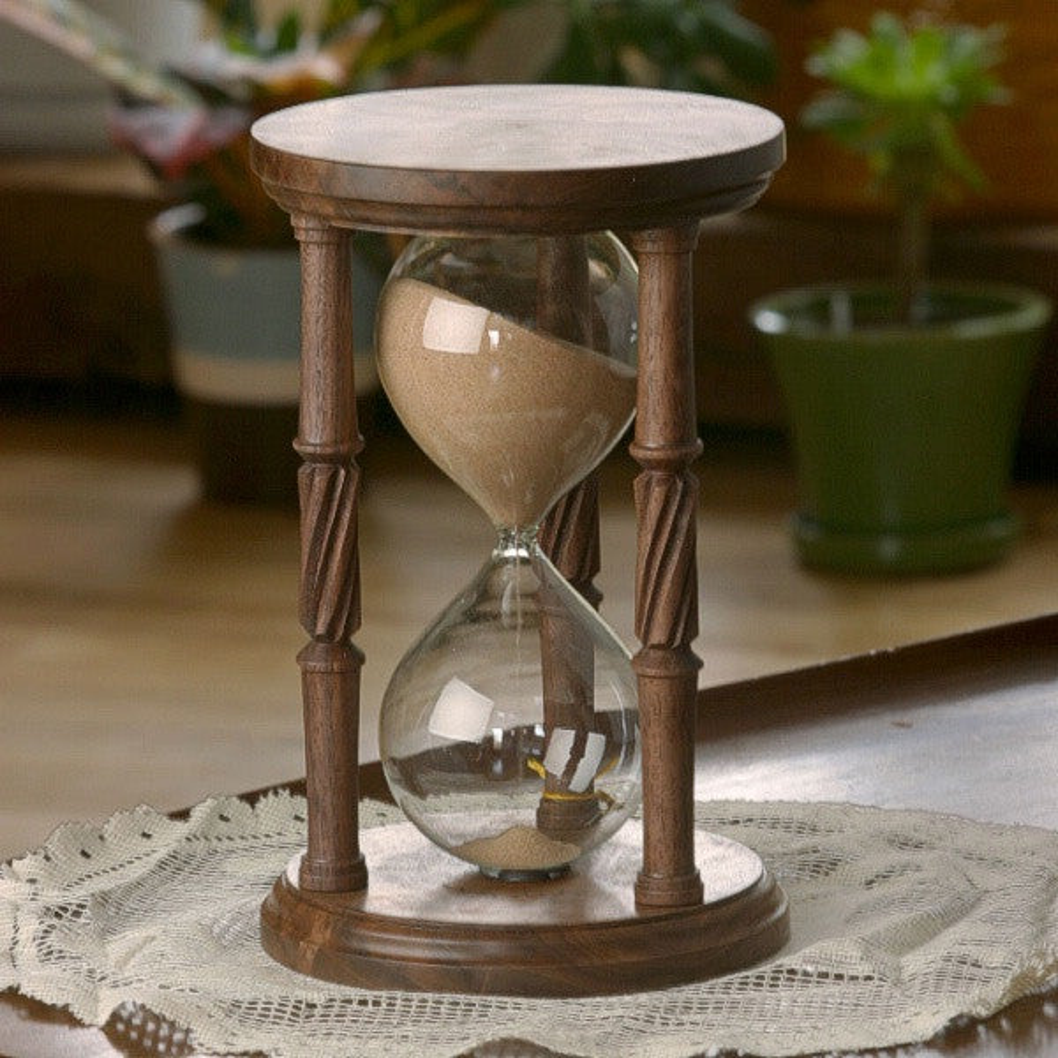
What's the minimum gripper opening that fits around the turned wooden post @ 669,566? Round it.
~2 centimetres

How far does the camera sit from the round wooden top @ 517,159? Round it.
~116 centimetres

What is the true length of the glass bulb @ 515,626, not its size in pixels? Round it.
~20 centimetres

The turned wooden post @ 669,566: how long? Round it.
~21 centimetres

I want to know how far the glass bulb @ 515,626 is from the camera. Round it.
~124 centimetres

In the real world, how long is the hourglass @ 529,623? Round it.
~29 centimetres

